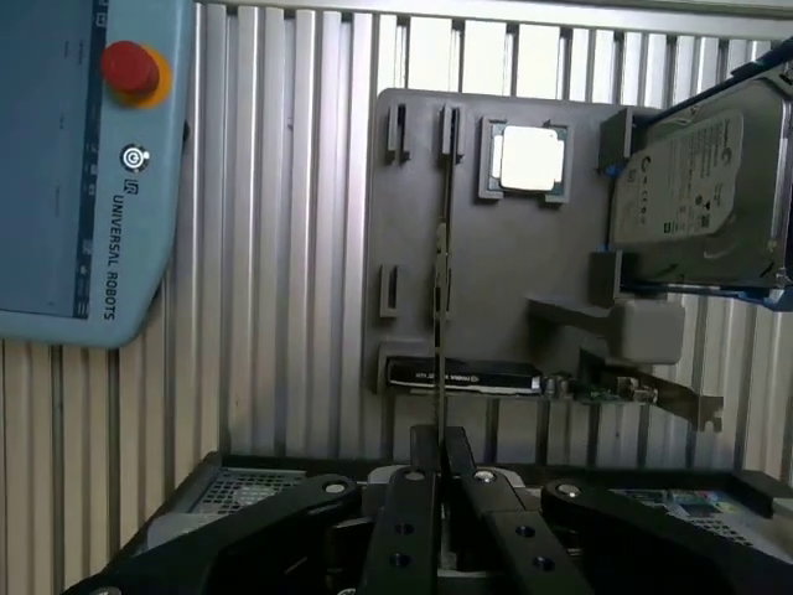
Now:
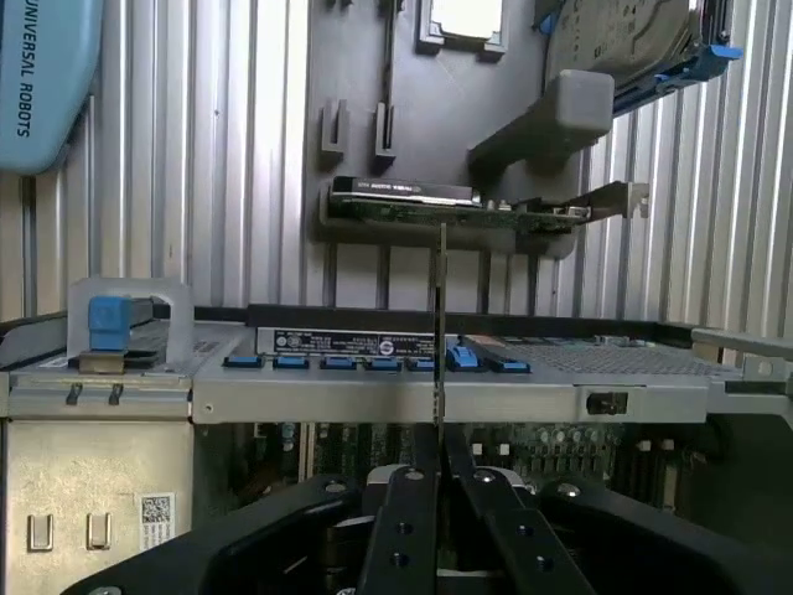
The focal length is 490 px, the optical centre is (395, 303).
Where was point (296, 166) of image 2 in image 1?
[355, 320]
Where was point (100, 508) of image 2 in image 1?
out of view
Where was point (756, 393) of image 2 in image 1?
out of view
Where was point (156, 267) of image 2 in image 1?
[225, 418]
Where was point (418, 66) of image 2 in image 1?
[476, 216]
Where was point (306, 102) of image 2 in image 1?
[365, 256]
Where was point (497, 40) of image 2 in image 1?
[558, 190]
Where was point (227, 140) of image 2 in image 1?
[289, 297]
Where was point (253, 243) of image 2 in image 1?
[314, 394]
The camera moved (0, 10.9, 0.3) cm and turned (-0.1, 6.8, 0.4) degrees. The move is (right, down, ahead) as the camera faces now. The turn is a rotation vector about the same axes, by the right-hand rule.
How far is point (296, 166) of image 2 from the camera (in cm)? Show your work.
Same point in image 1: (355, 320)
Lens distortion: small
With the camera's turn undone = (355, 320) rotated by (0.1, -6.8, -0.4) degrees = (296, 320)
Disparity in y = 320 - 166 = 154 px
Pixels from centre = 320 - 303 = 17 px
Depth = (focal length · move down - pixels from centre · move ahead) / disparity = (490 · 10.9 - 17 · 0.3) / 154 = (5341 - 5.1) / 154 = 5335.9 / 154 = 34.6 cm
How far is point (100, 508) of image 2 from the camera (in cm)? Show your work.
Same point in image 1: out of view, so can't triangulate
Depth ≈ 18.5 cm
